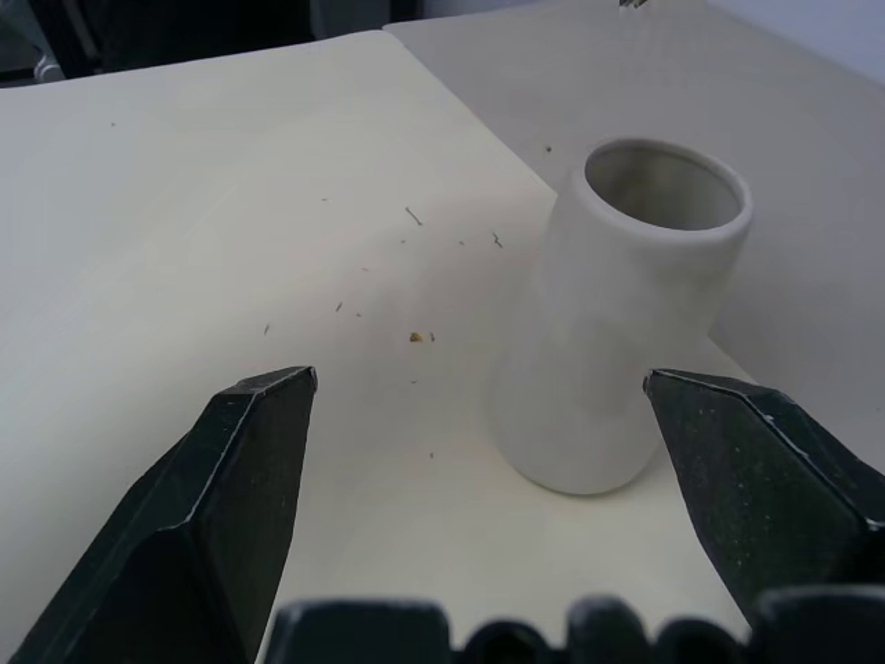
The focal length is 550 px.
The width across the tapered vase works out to 0.065 meters.
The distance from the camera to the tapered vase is 0.184 meters.
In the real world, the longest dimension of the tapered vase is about 0.151 meters.
